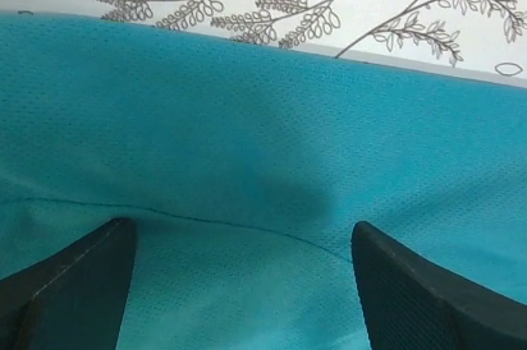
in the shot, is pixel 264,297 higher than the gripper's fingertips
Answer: no
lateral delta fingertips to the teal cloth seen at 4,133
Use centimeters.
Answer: 5.7 cm left
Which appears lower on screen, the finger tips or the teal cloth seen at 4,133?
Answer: the finger tips
